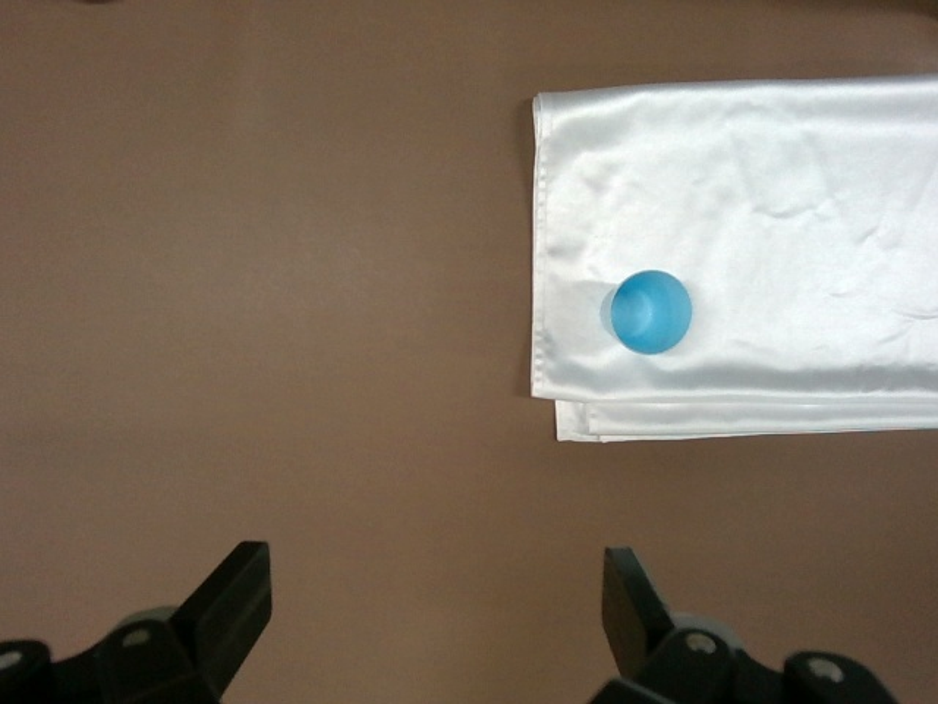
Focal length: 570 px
From the wrist cam's point of view, where is the blue cup at (x=652, y=311) relative to the gripper's aim, horizontally and vertically? Report lengths in m. Use a full sentence. Aiming the tool tip at the blue cup at (x=652, y=311) without moving forward requires 0.172 meters right and 0.073 meters up.
remaining TCP advance to the blue cup at (x=652, y=311)? Report lengths in m. Use a full sentence. Depth-wise, along the approach, the blue cup at (x=652, y=311) lies in front of the fingers by 0.358 meters.
